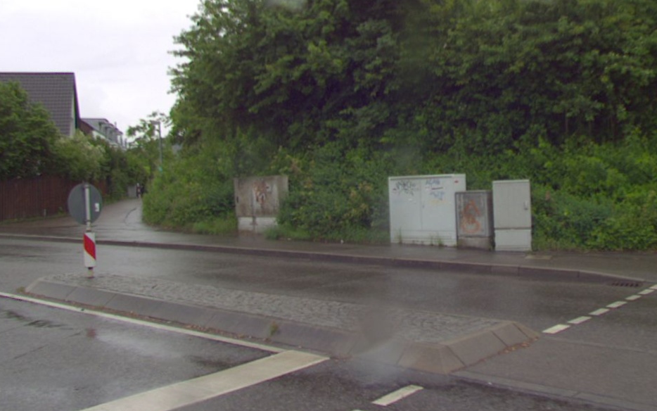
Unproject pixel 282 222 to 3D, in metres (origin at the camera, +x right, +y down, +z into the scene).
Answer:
(-1.23, 0.42, 19.12)

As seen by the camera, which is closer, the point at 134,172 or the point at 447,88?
the point at 447,88

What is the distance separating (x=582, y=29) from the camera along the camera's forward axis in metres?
15.8

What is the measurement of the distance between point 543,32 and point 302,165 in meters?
7.66

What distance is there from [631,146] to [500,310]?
5.69 metres

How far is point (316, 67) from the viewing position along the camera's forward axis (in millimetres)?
20047

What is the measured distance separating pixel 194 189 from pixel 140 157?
38.4 metres

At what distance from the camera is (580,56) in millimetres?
16624

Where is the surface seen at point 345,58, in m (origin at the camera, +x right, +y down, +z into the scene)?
(0.52, -4.08, 19.89)

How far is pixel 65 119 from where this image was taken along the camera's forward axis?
4503 cm

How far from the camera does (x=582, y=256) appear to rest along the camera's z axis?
1421 centimetres

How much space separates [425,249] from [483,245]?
1.41 m

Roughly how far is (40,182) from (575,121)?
21.4m

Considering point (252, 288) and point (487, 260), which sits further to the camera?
point (487, 260)

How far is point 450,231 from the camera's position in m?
15.4

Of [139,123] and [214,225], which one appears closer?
[214,225]

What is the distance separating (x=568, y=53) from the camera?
1682 centimetres

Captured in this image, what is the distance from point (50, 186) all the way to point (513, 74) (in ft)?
66.5

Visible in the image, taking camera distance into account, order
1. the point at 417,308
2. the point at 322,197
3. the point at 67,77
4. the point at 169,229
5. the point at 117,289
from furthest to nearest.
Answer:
the point at 67,77 → the point at 169,229 → the point at 322,197 → the point at 417,308 → the point at 117,289

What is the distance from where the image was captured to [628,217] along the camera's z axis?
14338 mm

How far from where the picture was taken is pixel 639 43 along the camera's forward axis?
52.9ft

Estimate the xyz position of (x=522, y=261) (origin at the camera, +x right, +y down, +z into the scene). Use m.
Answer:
(4.06, 1.13, 14.56)

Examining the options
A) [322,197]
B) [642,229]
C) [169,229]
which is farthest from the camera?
[169,229]
